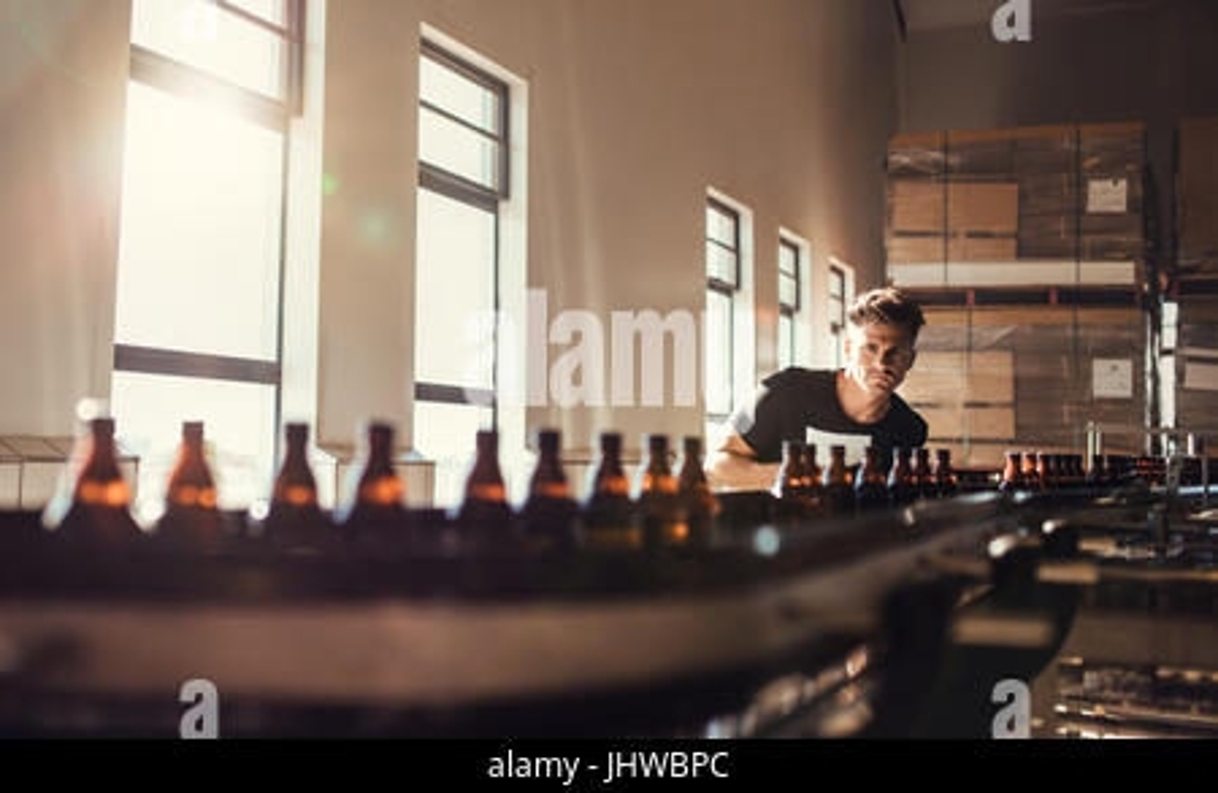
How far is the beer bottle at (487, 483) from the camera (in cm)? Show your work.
Opposite edges: (485, 429), (485, 538)
Actual size: about 13.0 cm
Size in pixels = 538 - 429 = 109 px
Focal length: about 1210 px
Depth = focal length * actual size / size in pixels = 1210 * 13.0 / 109 = 144.3 cm
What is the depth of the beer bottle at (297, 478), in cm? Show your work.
Opposite edges: (308, 424), (281, 546)
Actual size: about 14.5 cm
Size in pixels = sqrt((308 - 281)^2 + (546 - 424)^2) = 125 px
Depth = focal length * actual size / size in pixels = 1210 * 14.5 / 125 = 140.4 cm
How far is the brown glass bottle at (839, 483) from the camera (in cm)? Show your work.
Opposite edges: (831, 446), (842, 513)
Actual size: about 12.6 cm
Size in pixels = sqrt((842 - 831)^2 + (513 - 446)^2) = 68 px
Depth = focal length * actual size / size in pixels = 1210 * 12.6 / 68 = 224.2 cm
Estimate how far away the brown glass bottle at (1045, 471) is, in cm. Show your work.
Opposite edges: (1045, 452), (1048, 490)
Actual size: about 10.3 cm
Size in pixels = sqrt((1048 - 1045)^2 + (490 - 452)^2) = 38 px
Depth = focal length * actual size / size in pixels = 1210 * 10.3 / 38 = 328.0 cm
